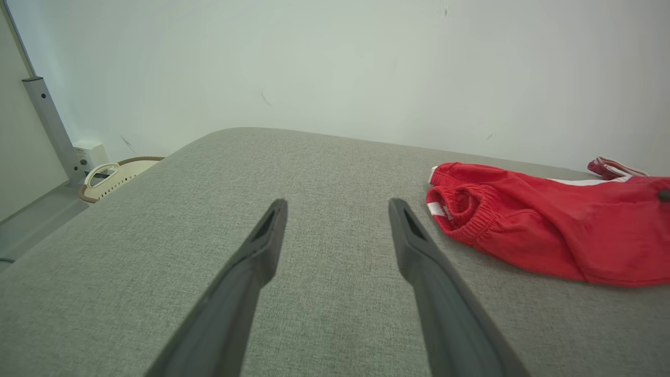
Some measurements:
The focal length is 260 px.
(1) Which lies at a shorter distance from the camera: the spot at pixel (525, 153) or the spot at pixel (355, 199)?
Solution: The spot at pixel (355, 199).
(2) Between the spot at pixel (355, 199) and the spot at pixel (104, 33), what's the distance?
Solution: ~76.4 cm.
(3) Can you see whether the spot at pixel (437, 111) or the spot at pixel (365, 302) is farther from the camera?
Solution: The spot at pixel (437, 111).
